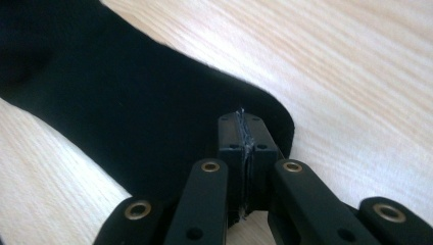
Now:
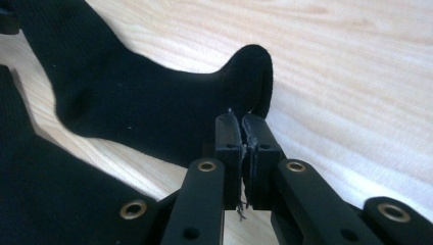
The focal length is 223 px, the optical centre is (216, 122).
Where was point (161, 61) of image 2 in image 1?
out of view
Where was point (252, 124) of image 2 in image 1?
on the gripper
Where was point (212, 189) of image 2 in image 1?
on the gripper
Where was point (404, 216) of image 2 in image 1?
on the gripper
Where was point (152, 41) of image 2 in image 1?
out of view
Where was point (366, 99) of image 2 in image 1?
out of view
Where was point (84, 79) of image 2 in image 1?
out of view
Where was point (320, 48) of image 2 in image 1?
out of view
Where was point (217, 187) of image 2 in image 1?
on the gripper
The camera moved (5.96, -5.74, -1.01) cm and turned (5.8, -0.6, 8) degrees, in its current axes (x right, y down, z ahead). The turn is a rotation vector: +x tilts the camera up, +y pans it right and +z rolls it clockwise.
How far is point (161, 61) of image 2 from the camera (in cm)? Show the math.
In image 1: out of view, so can't triangulate
Depth ≈ 19.6 cm
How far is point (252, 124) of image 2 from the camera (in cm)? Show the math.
In image 1: it moves with the camera, so can't triangulate
Depth ≈ 9.3 cm
